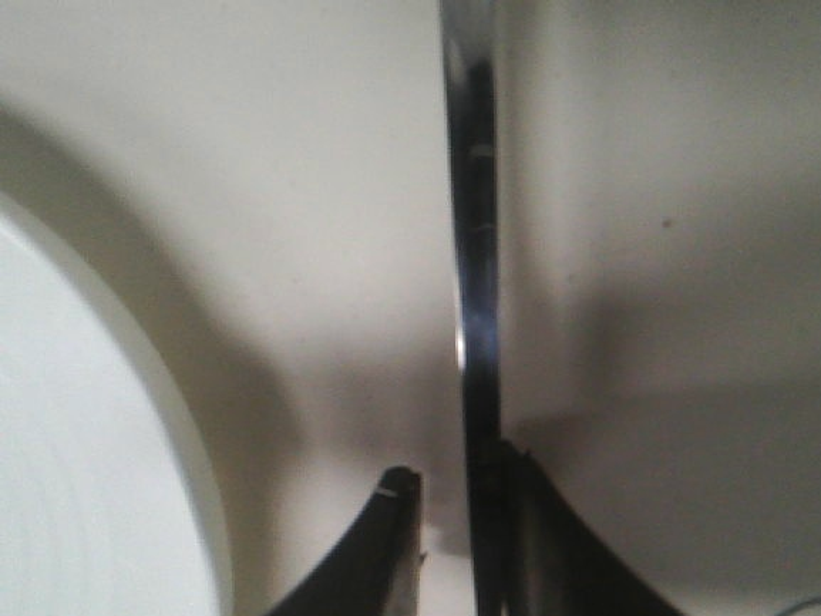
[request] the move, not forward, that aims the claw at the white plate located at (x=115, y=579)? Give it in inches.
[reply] 3.0 in left and 1.4 in down
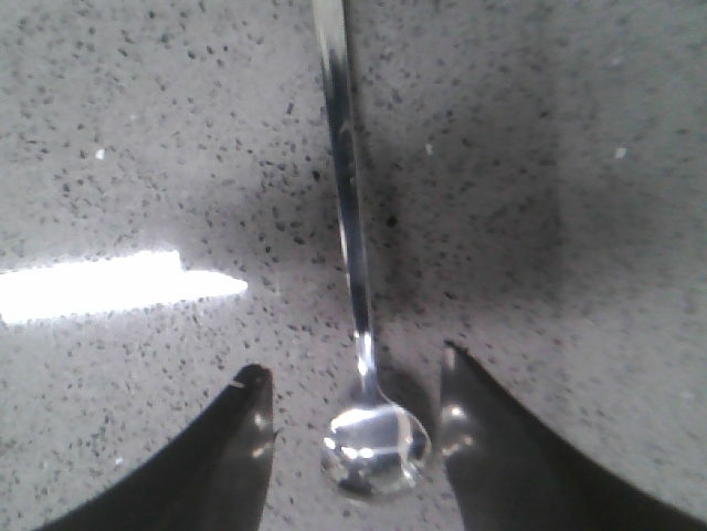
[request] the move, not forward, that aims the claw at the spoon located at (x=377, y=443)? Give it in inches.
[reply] 0.2 in right and 2.1 in down
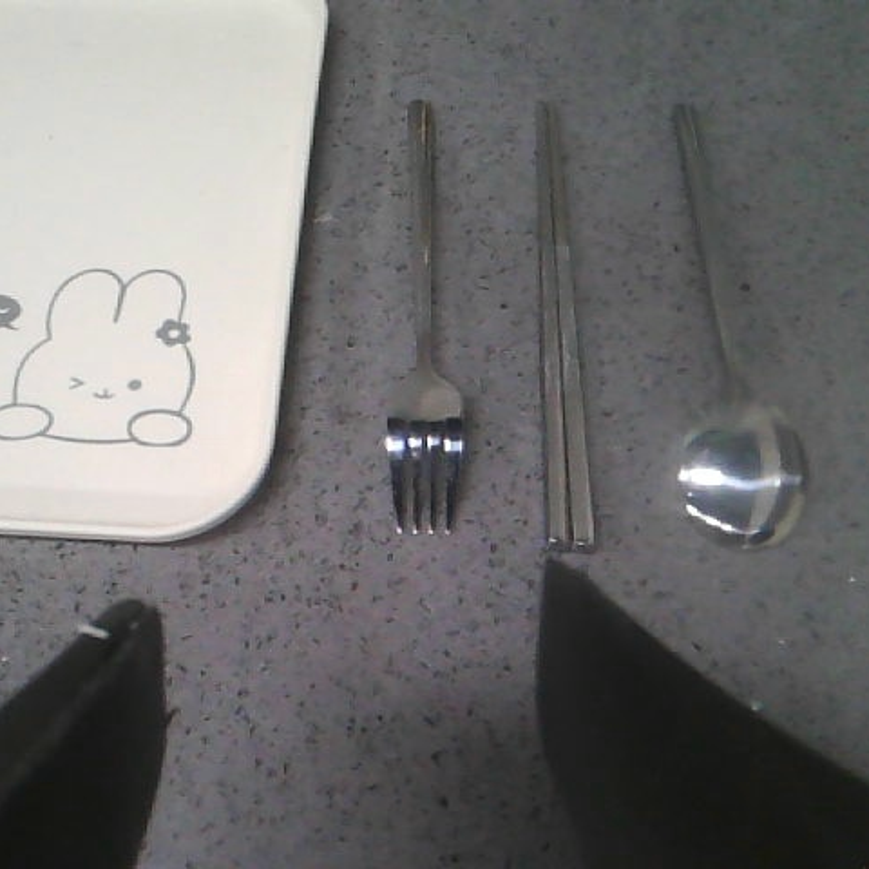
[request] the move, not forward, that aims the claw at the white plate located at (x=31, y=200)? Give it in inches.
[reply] 4.8 in left and 1.1 in up
